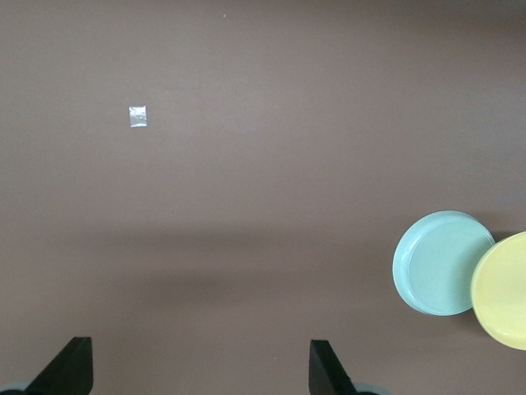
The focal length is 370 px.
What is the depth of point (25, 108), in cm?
53.7
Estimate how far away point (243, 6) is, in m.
0.54
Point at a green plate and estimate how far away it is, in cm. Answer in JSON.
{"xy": [437, 264], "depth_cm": 58.7}
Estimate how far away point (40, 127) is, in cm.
54.1
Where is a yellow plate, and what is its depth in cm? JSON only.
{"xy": [503, 289], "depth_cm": 55.5}
